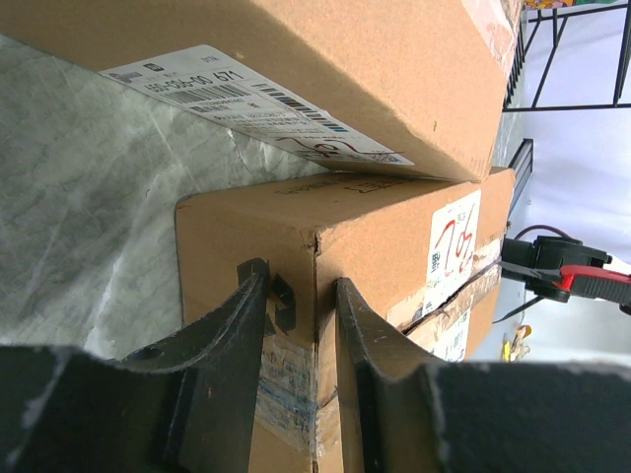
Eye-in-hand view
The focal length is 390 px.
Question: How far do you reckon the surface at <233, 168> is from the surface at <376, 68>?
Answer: 114 mm

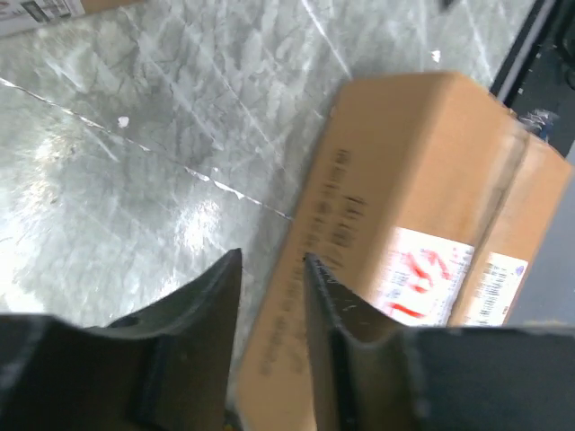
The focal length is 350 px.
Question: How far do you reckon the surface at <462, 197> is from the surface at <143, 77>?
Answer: 195 mm

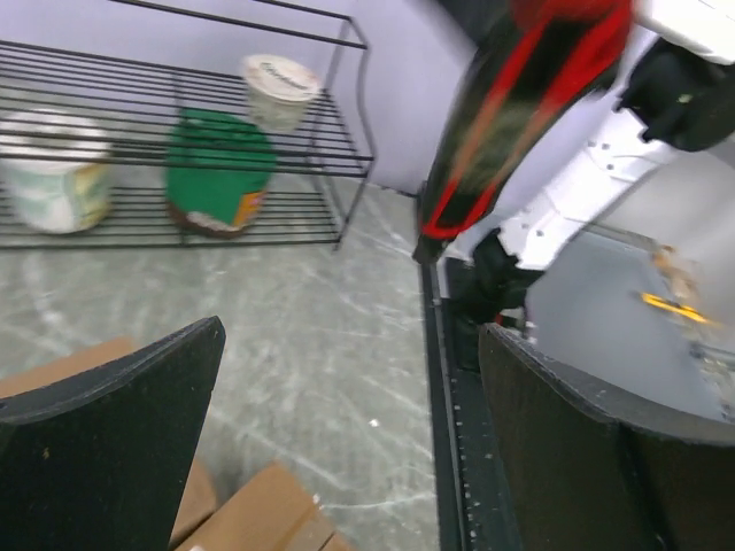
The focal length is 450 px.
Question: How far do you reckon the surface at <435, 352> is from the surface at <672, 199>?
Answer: 699 mm

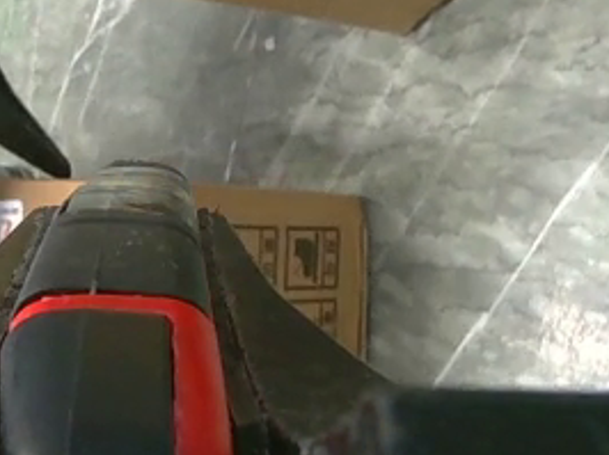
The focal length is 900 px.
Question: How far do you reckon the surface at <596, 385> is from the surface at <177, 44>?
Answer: 237 mm

